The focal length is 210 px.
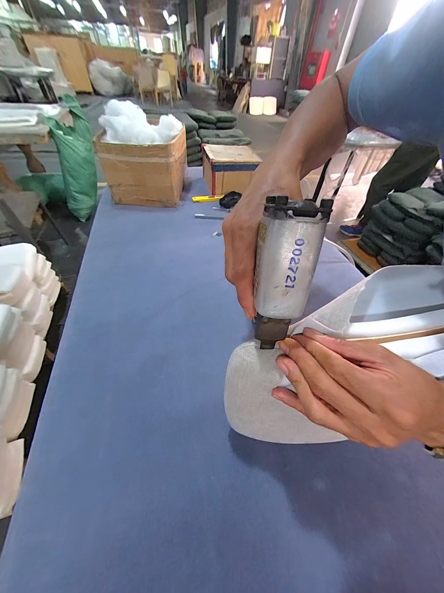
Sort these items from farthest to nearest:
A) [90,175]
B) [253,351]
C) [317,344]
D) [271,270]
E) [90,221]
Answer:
[90,221] > [90,175] > [253,351] > [317,344] > [271,270]

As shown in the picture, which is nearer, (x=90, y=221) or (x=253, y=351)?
(x=253, y=351)

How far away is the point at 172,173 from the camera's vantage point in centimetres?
72.2

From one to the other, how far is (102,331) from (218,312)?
0.245 meters

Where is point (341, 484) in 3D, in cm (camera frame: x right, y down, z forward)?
(16.5, 25.9, 29.0)

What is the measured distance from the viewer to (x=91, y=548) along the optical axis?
0.245m

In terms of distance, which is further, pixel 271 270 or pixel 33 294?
pixel 33 294

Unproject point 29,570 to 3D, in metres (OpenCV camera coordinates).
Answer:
(-0.213, 0.302, 0.231)

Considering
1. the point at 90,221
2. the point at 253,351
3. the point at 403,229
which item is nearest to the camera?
the point at 253,351

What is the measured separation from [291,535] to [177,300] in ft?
1.374

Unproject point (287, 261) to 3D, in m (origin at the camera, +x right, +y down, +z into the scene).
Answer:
(0.047, -0.025, 0.152)

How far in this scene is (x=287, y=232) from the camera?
145mm

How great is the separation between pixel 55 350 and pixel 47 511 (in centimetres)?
113.2

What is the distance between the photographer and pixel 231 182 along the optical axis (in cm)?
82.8

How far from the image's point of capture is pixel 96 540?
0.816 feet

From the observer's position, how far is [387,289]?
0.282 m

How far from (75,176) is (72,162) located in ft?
0.426

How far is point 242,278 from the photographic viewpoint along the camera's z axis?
0.186 meters

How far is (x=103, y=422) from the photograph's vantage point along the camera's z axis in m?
0.325

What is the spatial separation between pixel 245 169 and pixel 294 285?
0.808m

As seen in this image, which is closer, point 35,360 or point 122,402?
point 122,402

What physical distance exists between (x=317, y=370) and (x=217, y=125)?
2.716m

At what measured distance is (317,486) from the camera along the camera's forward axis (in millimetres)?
290
